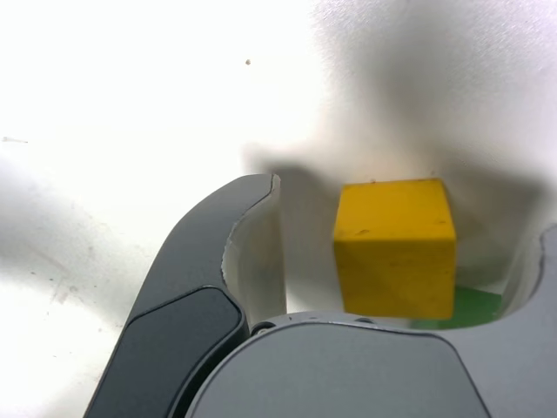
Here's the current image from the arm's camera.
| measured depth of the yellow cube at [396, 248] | 12 cm. |
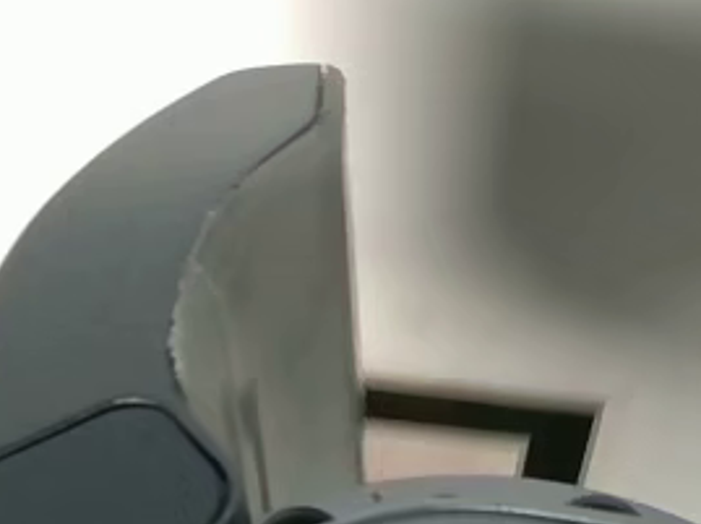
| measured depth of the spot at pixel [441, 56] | 22 cm. |
